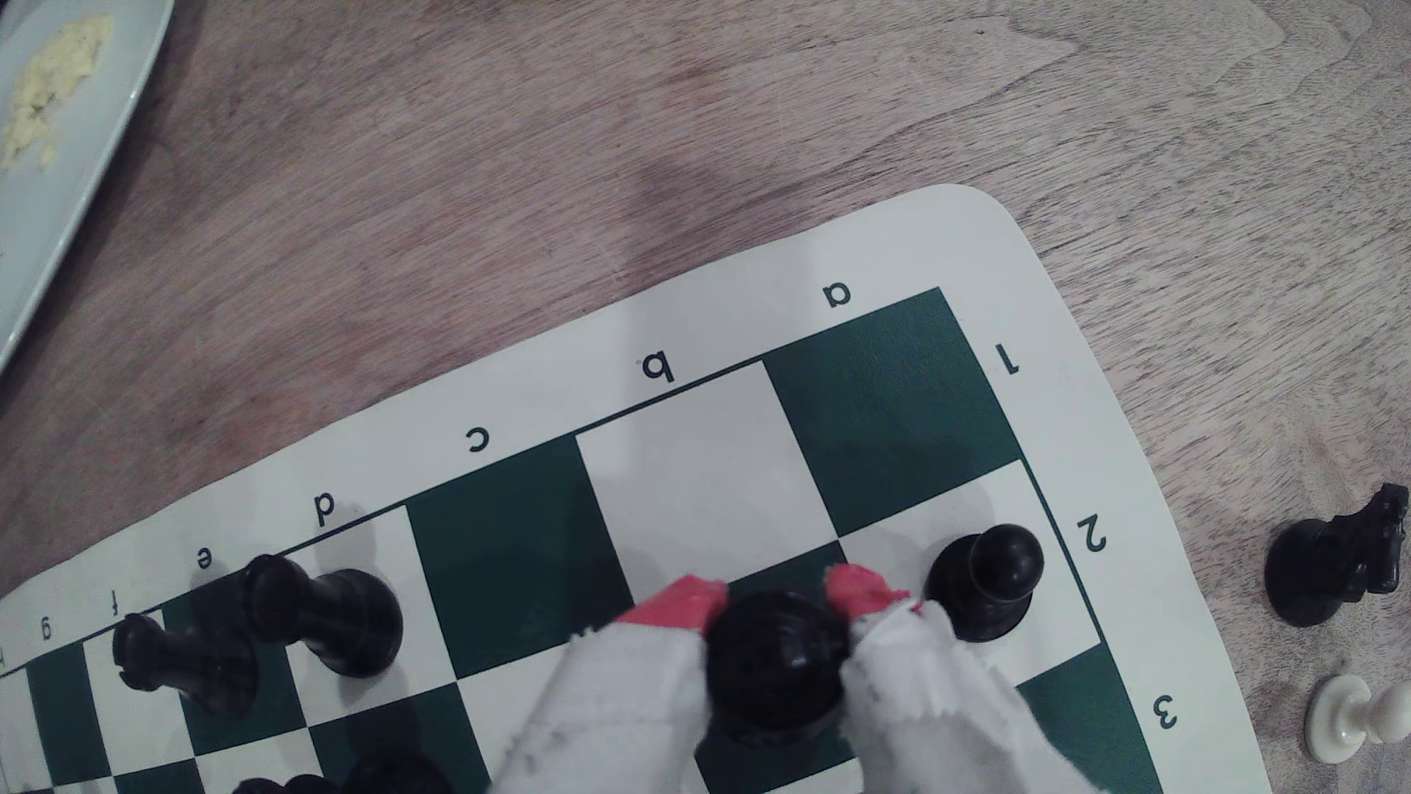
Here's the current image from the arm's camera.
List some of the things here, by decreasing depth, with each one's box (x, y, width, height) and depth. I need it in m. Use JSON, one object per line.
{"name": "green white chessboard", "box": [0, 185, 1269, 609], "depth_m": 0.166}
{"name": "white chess pawn", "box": [1305, 675, 106, 89], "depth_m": 0.127}

